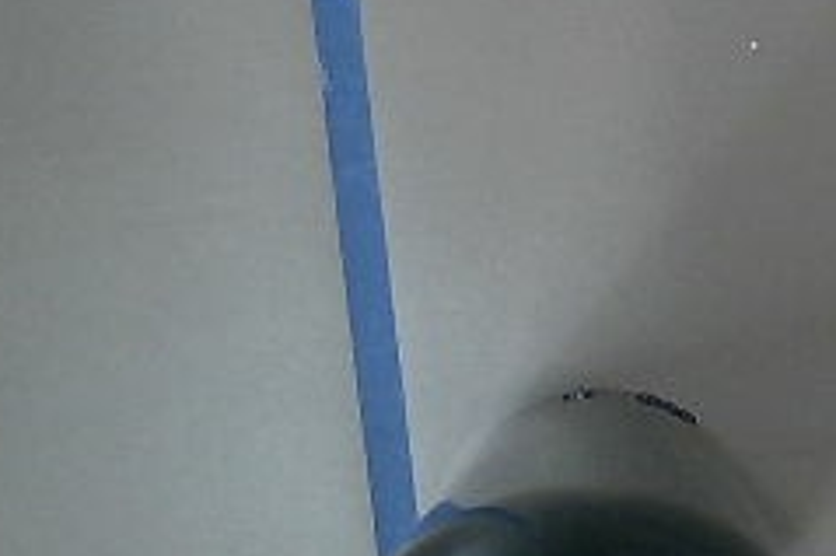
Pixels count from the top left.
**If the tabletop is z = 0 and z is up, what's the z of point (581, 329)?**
It's 0.0 centimetres up.

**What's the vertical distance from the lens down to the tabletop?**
It's 35.0 centimetres up.

